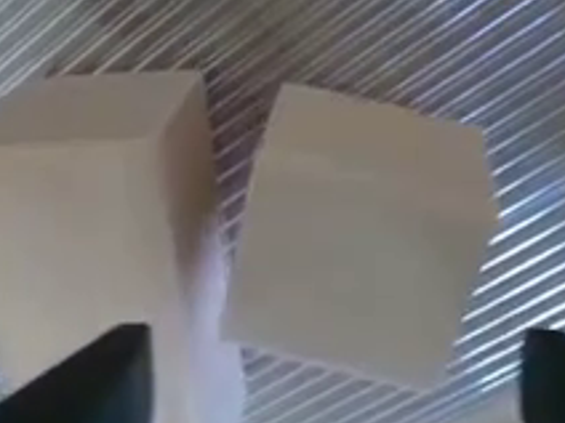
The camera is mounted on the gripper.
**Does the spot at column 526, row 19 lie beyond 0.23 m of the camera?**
No.

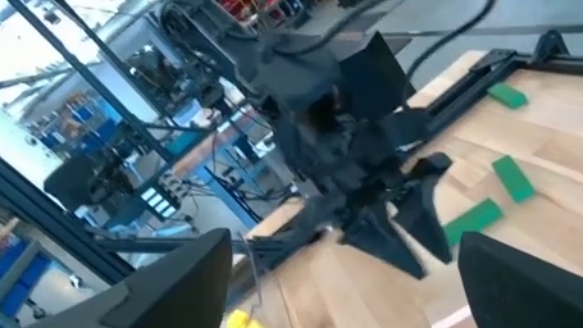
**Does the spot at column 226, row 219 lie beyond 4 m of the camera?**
No.

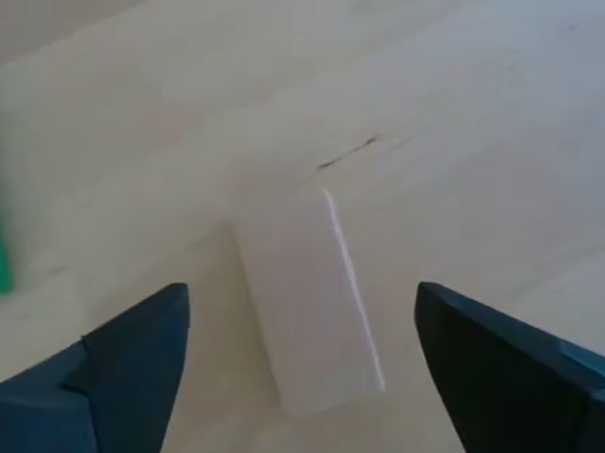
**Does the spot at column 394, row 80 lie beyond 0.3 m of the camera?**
No.

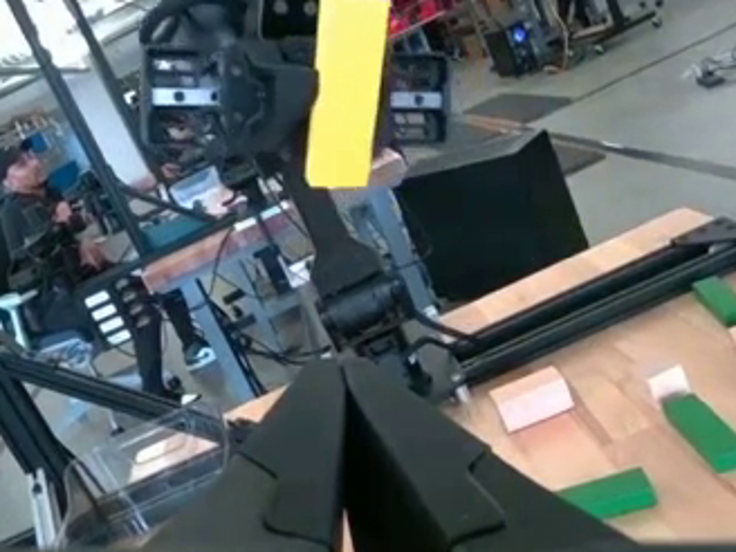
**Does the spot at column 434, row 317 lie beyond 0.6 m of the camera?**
Yes.

